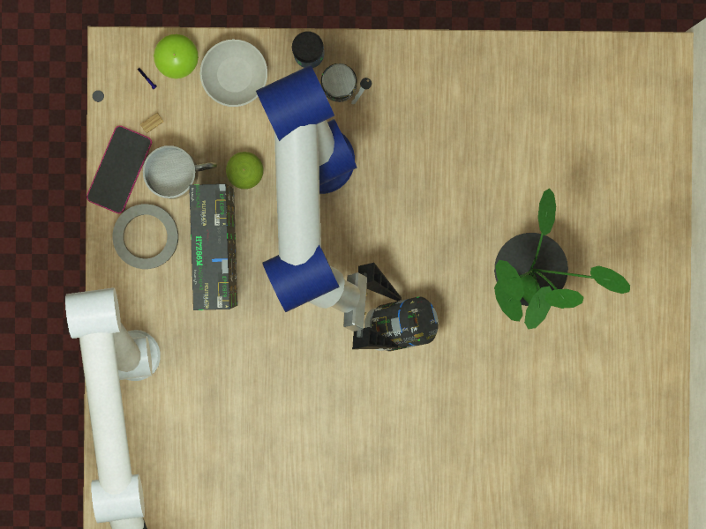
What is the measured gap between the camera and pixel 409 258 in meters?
4.272

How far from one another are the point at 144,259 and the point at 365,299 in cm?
38.7

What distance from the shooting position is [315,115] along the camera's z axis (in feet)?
12.743

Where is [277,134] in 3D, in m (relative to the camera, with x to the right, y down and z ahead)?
(-0.118, -0.204, 3.885)

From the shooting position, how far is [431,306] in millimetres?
4174

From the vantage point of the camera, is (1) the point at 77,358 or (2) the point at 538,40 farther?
(1) the point at 77,358

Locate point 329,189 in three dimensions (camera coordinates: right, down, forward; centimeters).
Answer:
(-4.0, -12.9, 423.7)

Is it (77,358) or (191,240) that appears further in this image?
(77,358)

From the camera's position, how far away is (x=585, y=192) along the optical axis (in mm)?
4271

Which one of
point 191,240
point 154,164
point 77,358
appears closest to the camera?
point 191,240

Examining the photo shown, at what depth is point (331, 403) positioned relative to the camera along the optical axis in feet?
14.020

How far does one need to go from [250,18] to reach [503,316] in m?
1.160

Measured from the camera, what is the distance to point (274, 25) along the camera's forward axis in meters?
5.144

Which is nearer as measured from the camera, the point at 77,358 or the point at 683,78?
the point at 683,78

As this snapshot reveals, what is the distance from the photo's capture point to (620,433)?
14.019 ft

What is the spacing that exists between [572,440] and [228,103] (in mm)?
829

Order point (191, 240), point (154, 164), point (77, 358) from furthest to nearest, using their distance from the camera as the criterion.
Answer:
point (77, 358) → point (154, 164) → point (191, 240)

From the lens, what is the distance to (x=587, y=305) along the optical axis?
14.016 ft

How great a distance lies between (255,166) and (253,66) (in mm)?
179

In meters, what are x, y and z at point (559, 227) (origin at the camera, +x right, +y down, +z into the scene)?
(0.357, -0.065, 4.272)

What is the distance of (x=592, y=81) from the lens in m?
4.270

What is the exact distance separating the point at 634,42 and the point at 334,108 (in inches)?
20.79

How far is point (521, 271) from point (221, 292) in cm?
52.2
